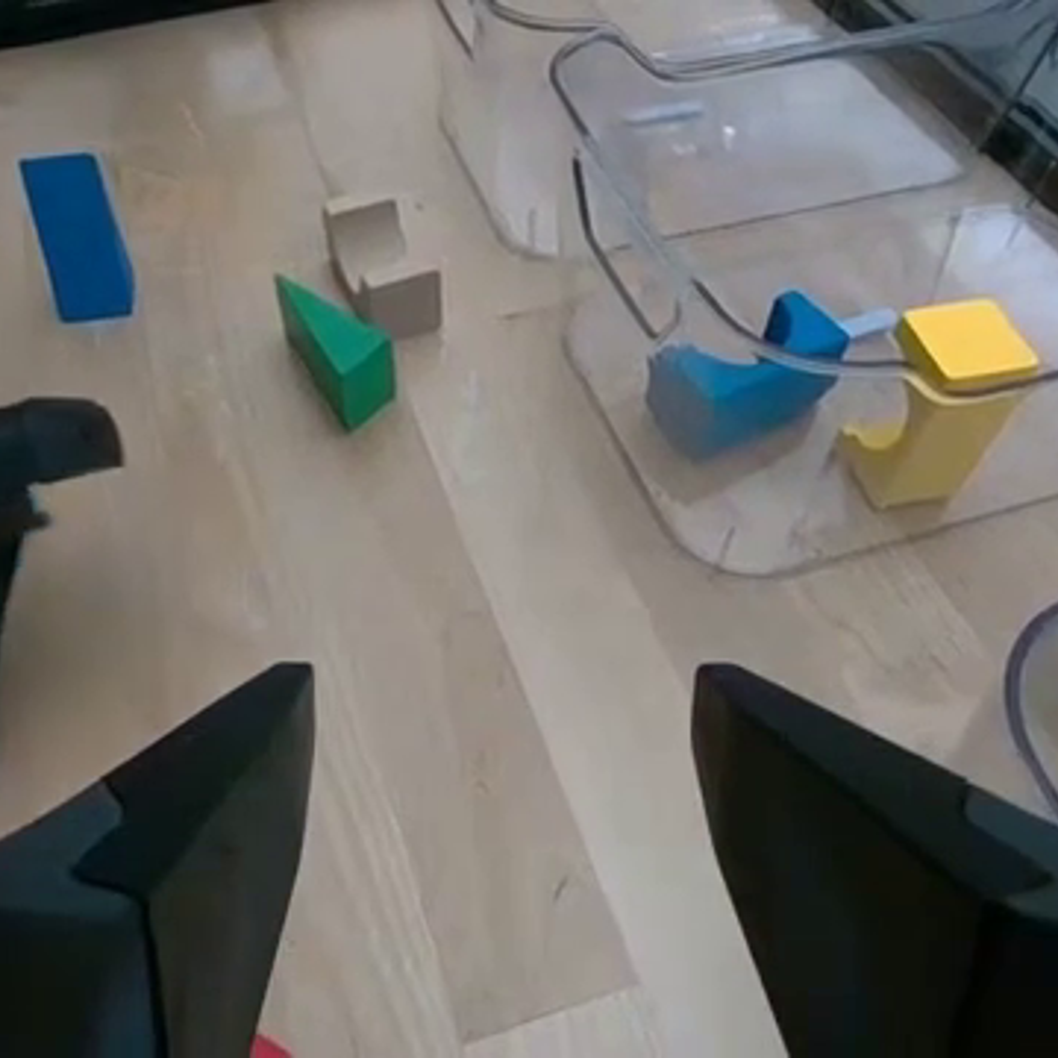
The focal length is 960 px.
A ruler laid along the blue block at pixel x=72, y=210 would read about 6.4 centimeters.
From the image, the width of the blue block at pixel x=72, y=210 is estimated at 3.2 centimeters.
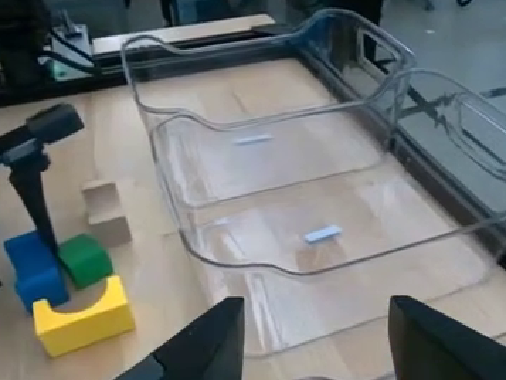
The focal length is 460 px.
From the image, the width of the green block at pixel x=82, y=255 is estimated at 3.1 centimeters.
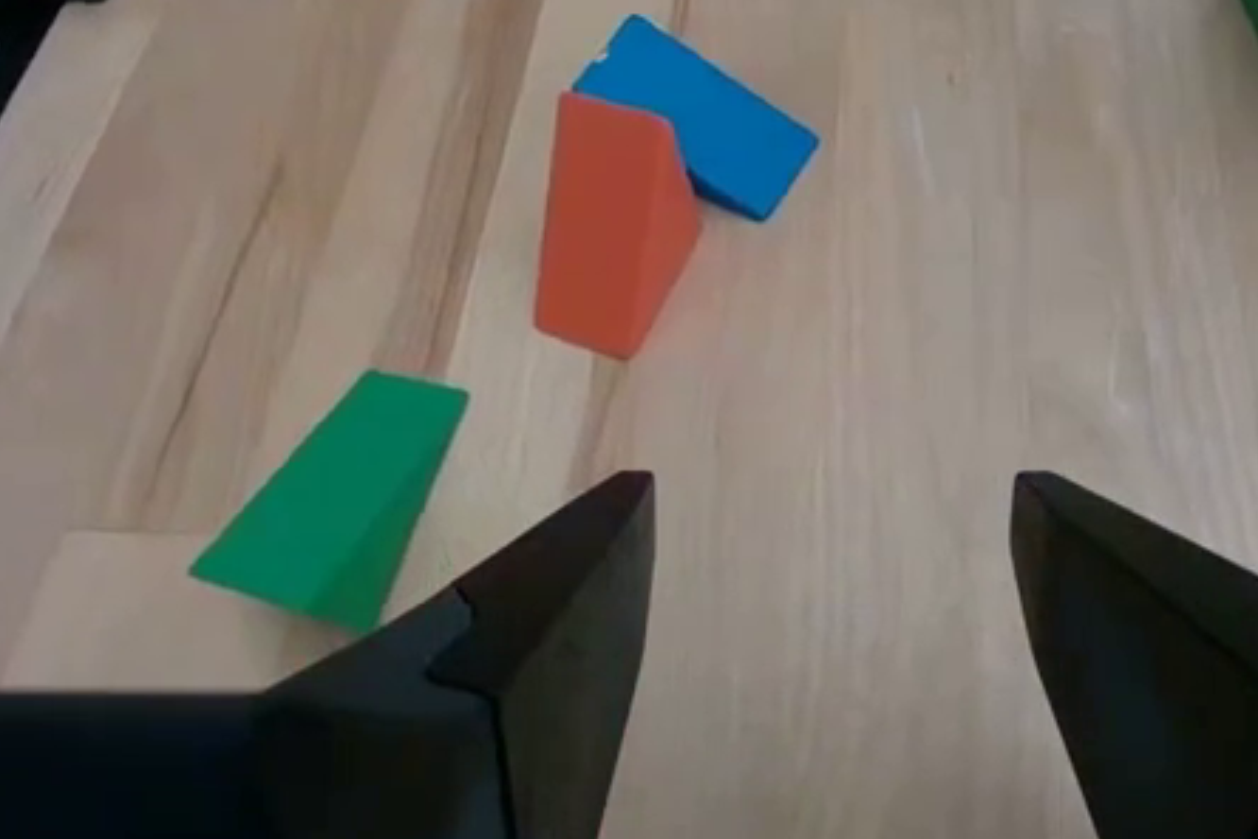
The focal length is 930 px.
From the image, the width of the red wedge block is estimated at 3.7 centimeters.
